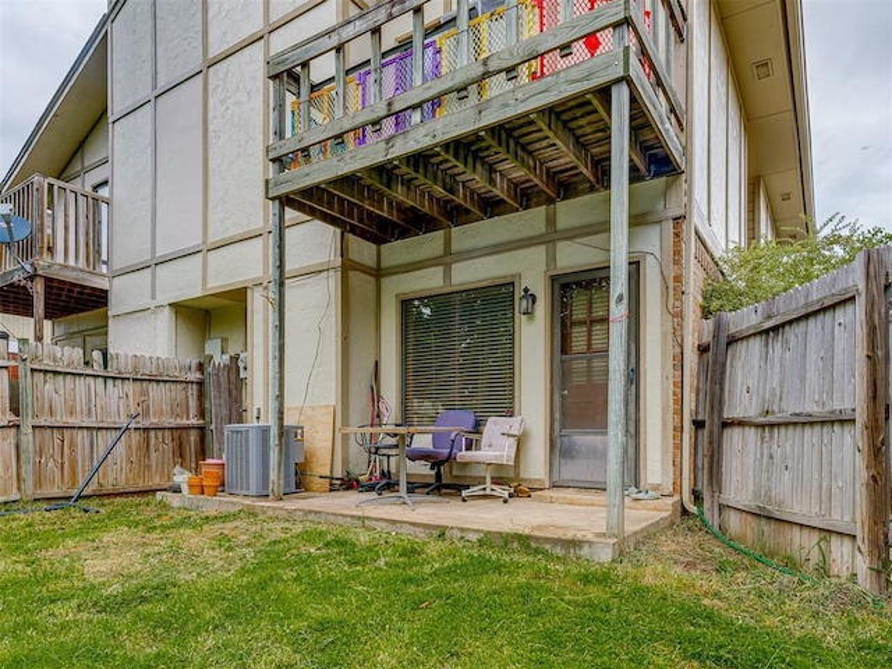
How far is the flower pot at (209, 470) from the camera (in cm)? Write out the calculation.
Edge pixels: (218, 458), (218, 485)
Real size ≈ 27.6 cm
Size in the image = 485 - 458 = 27 px
Focal length ≈ 600 px
Depth = focal length · real size / size in the image = 600 · 27.6 / 27 = 613.3 cm
